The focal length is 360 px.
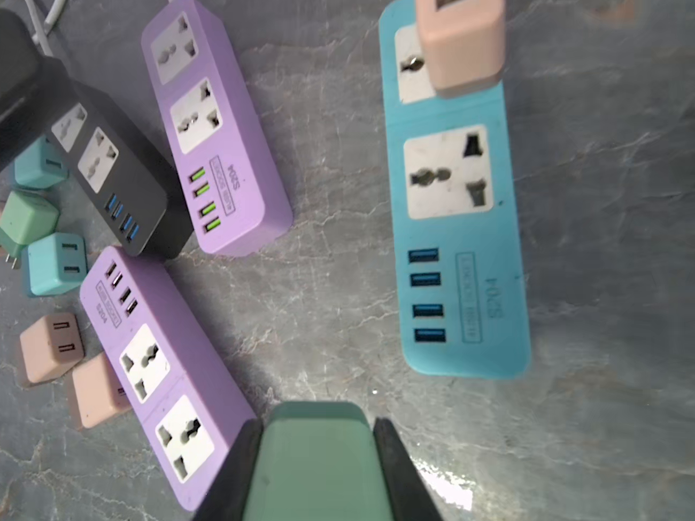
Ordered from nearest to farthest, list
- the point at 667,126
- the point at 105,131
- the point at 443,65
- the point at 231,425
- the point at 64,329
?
the point at 443,65 < the point at 667,126 < the point at 231,425 < the point at 105,131 < the point at 64,329

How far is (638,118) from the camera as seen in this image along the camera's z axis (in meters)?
0.159

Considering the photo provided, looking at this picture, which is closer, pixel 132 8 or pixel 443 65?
pixel 443 65

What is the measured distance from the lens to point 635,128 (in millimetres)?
159

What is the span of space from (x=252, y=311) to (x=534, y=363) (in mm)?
151

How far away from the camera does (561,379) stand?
0.168 meters

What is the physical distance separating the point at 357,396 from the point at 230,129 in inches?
6.10

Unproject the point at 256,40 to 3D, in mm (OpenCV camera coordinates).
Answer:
(-61, -138, 228)

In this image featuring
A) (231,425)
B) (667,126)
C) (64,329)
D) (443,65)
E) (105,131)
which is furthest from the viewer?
(64,329)

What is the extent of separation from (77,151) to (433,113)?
25.5 centimetres

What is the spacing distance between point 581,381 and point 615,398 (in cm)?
1.2

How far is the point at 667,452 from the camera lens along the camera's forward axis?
0.513 feet

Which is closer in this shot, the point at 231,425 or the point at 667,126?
the point at 667,126

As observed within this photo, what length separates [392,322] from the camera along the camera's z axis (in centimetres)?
19.3

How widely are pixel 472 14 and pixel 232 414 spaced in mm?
210

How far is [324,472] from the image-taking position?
7.1 cm

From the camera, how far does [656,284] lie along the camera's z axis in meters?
0.157

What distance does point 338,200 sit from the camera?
0.673 ft

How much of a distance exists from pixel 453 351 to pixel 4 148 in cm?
17.9

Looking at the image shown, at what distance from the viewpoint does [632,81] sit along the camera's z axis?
16.0 cm

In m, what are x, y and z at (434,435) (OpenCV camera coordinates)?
(0.041, 0.079, 0.186)

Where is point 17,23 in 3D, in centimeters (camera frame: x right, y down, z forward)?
(-8.3, -5.6, 8.0)

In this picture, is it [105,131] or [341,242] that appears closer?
[341,242]
